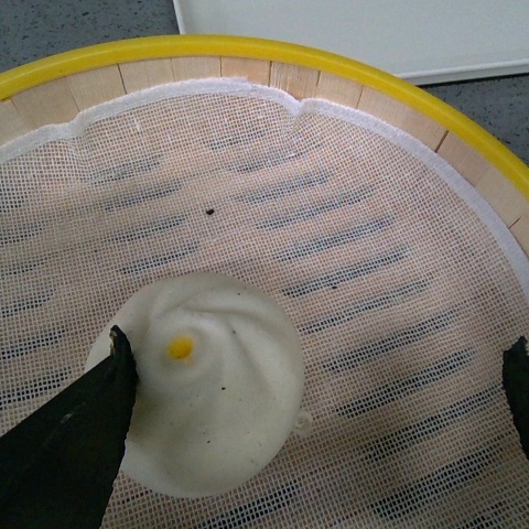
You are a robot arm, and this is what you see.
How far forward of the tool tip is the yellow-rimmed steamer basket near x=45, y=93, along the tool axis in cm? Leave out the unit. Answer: 7.2
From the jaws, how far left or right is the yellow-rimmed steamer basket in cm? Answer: 8.2 left
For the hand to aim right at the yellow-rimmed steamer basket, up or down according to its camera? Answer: up
